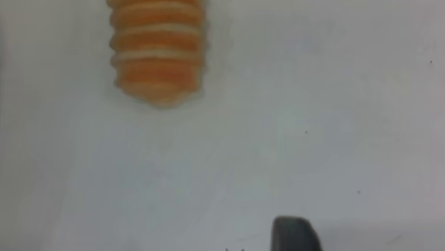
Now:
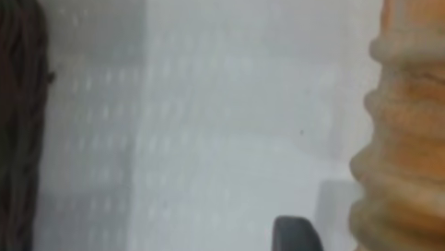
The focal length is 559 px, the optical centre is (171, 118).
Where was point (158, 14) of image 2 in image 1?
[28, 19]
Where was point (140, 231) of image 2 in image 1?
[32, 115]
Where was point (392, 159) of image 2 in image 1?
[121, 28]
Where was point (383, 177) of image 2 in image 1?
[119, 35]
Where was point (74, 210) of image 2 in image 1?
out of view
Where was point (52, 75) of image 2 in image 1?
out of view
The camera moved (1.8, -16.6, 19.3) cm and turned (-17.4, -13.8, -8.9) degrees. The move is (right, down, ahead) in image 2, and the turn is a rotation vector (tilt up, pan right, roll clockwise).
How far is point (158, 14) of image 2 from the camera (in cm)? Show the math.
In image 1: (28, 19)
Lens distortion: small
With the camera's turn undone = (28, 19) rotated by (17.4, 13.8, 8.9) degrees = (190, -179)
Disparity in y = -179 - 14 = -193 px
Pixels from centre = -179 - 118 = -297 px
Depth = (focal length * move down - pixels from centre * move ahead) / disparity = (559 * (-16.6) - (-297) * 19.3) / (-193) = (-9279.4 - (-5732.1)) / (-193) = -3547.3 / (-193) = 18.4 cm
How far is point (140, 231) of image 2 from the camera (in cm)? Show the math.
In image 1: (32, 115)
Lens distortion: small
With the camera's turn undone = (32, 115) rotated by (17.4, 13.8, 8.9) degrees = (182, -70)
Disparity in y = -70 - 231 = -301 px
Pixels from centre = -70 - 118 = -188 px
Depth = (focal length * move down - pixels from centre * move ahead) / disparity = (559 * (-16.6) - (-188) * 19.3) / (-301) = (-9279.4 - (-3628.4)) / (-301) = -5651 / (-301) = 18.8 cm
